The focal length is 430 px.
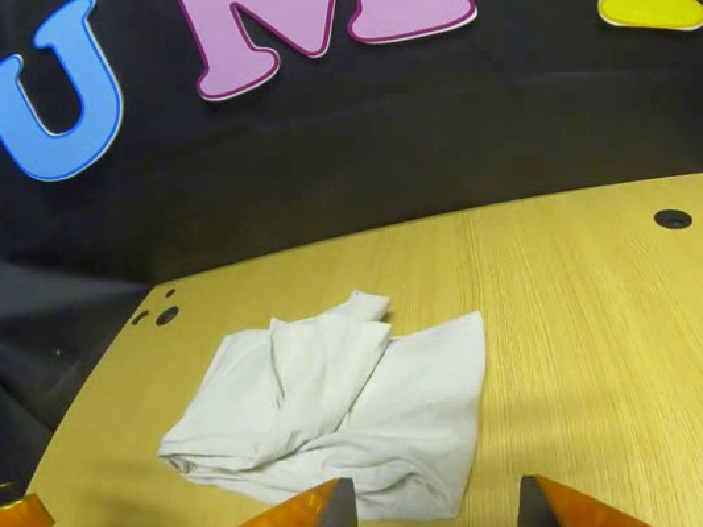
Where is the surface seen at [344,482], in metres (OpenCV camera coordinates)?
(-0.006, 0.095, 0.142)

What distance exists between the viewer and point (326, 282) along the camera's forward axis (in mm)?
587

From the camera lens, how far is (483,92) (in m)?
0.474

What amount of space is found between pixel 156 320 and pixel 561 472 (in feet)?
2.286

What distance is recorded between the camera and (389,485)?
267 mm

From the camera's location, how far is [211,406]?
39.1cm

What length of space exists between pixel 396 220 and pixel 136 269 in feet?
1.605

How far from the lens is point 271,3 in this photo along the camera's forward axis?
1.415ft

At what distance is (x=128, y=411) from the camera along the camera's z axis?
519 mm

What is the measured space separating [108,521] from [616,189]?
0.849m

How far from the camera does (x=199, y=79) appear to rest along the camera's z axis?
19.32 inches

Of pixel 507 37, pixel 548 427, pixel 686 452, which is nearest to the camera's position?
pixel 686 452

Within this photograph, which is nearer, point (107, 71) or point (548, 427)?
point (548, 427)

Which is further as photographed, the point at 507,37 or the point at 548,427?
the point at 507,37

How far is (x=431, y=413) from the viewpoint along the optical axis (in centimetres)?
29.5

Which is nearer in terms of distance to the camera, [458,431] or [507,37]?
[458,431]

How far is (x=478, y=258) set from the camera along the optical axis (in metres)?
0.502

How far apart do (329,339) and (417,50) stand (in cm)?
39.3

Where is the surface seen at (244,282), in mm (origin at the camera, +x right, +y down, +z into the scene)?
(-179, 33, 690)

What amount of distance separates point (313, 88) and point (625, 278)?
1.493ft

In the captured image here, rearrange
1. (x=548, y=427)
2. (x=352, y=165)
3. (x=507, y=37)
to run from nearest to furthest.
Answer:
1. (x=548, y=427)
2. (x=507, y=37)
3. (x=352, y=165)

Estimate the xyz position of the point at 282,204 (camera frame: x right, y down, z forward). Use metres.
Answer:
(-0.105, -0.101, 0.631)

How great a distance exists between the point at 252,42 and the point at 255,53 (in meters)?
0.018
